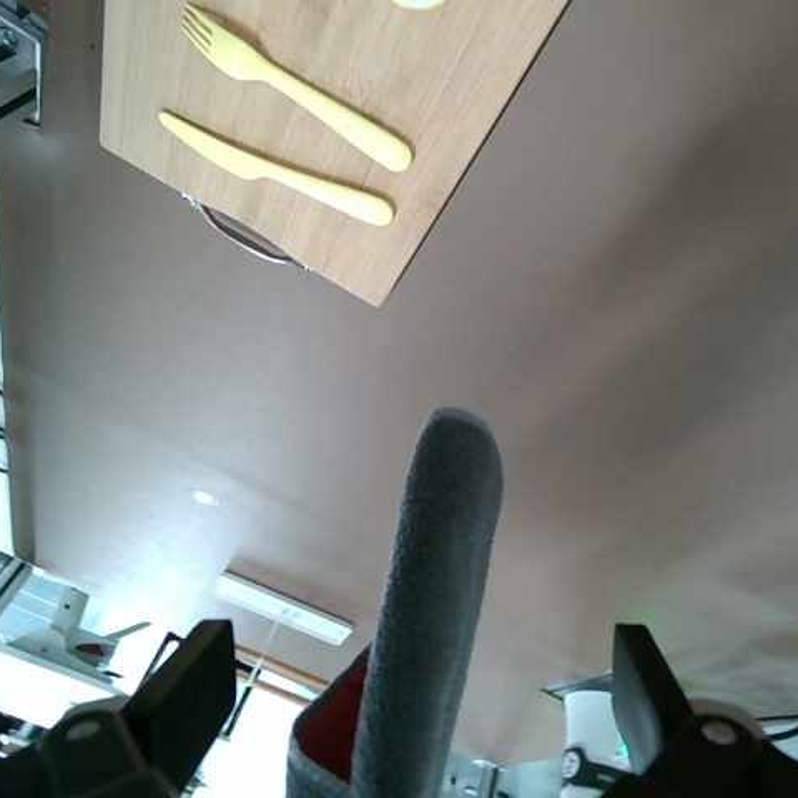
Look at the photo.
Question: How far does the knife at (245, 165) sit to either side of the jaws in centimetres?
Answer: left 14.9cm

Question: Determine the axial distance between the fingertips and the knife at (245, 165). Use centimetres.
Answer: about 31.8cm

Question: how much up/down does the arm need to go, in the gripper's own frame, to face the knife at (245, 165) straight on
Use centimetres.
Answer: up 19.3cm

